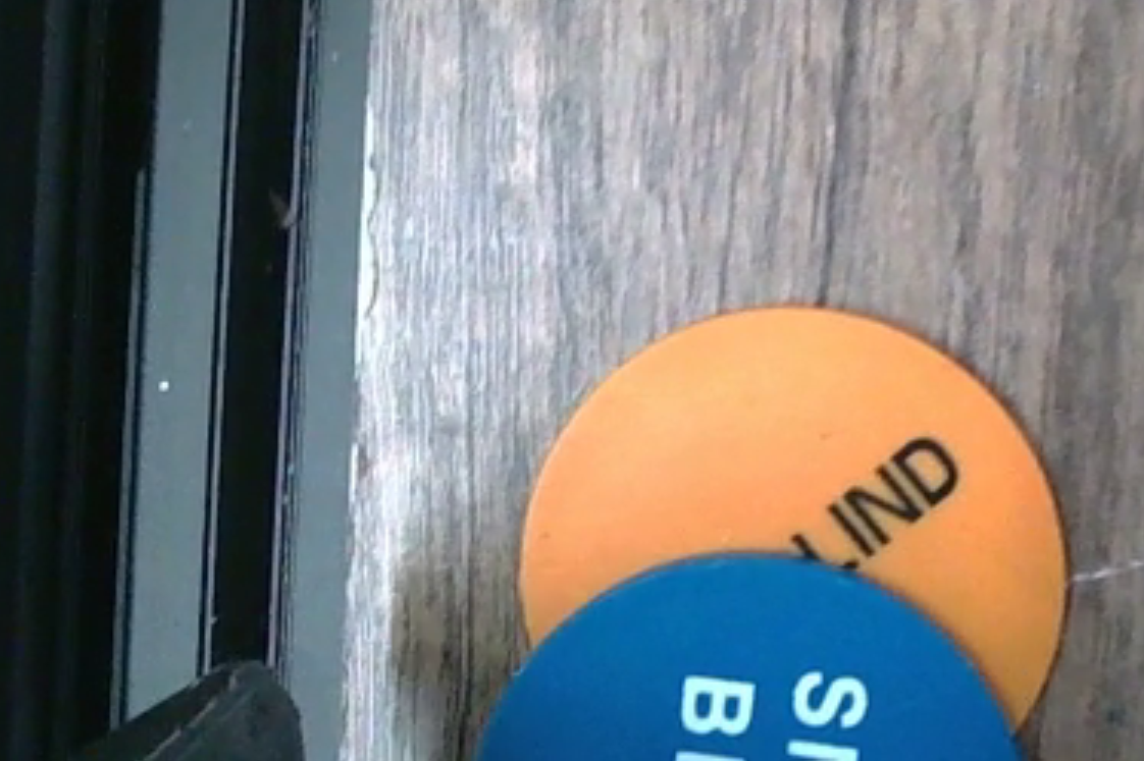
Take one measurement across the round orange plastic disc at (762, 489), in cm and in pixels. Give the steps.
Real span ≈ 4.6 cm
Edge pixels: (549, 452), (1061, 542)
Span in pixels = √((1061 - 549)² + (542 - 452)²) = 520 px
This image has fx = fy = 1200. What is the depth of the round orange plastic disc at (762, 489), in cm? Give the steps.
Distance from the camera = focal length × real span / span in pixels = 1200 × 4.6 / 520 = 10.6 cm
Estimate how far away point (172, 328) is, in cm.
11.8
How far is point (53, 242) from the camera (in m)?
0.116
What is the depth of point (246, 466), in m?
0.117
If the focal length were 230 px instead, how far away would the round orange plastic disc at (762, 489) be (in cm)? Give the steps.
Distance from the camera = focal length × real span / span in pixels = 230 × 4.6 / 520 = 2.0 cm
